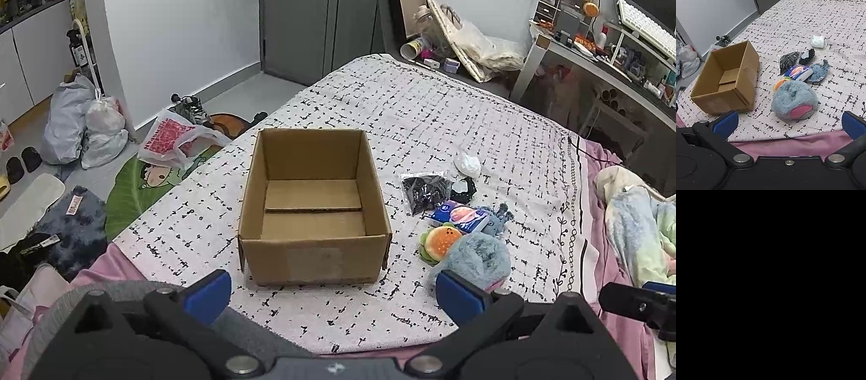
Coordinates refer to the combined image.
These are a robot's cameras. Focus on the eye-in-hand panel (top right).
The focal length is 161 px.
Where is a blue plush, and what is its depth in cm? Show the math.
Position in the image: (794, 100)
Endpoints: (772, 97), (818, 103)
Size in the image = √((818 - 772)² + (103 - 97)²) = 46 px
Real size ≈ 9.7 cm
Depth = focal length · real size / size in the image = 161 · 9.7 / 46 = 33.9 cm
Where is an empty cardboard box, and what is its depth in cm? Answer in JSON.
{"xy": [729, 79], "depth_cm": 51.1}
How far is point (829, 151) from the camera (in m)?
0.275
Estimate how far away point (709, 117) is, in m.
0.423
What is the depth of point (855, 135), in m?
0.101
